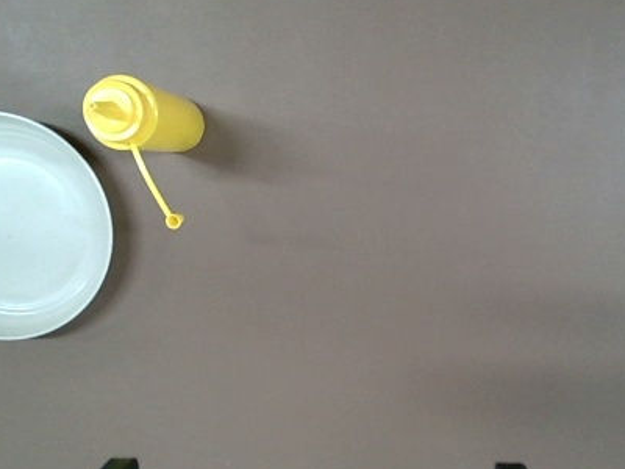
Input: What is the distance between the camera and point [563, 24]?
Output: approximately 50.5 centimetres
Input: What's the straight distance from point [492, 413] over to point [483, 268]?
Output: approximately 14.0 centimetres
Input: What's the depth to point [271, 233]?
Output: approximately 54.6 centimetres
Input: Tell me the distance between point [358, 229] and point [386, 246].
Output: approximately 3.0 centimetres
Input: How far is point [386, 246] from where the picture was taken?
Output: approximately 54.0 centimetres
